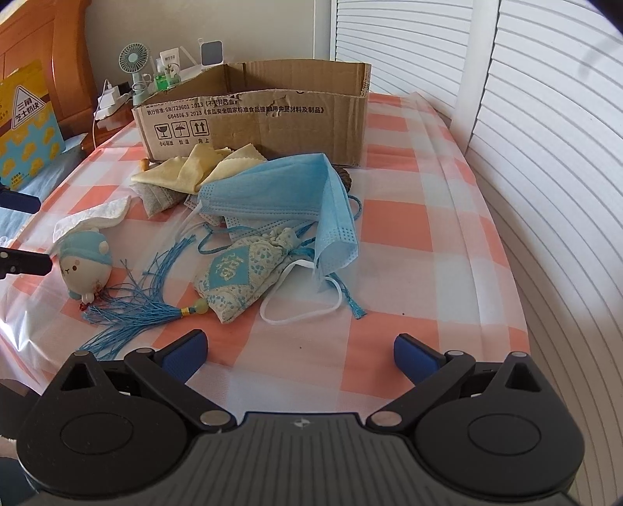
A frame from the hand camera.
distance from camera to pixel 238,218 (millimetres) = 205
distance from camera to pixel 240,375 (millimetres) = 144
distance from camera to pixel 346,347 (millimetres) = 155
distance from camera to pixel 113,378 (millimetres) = 72
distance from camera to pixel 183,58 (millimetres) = 778
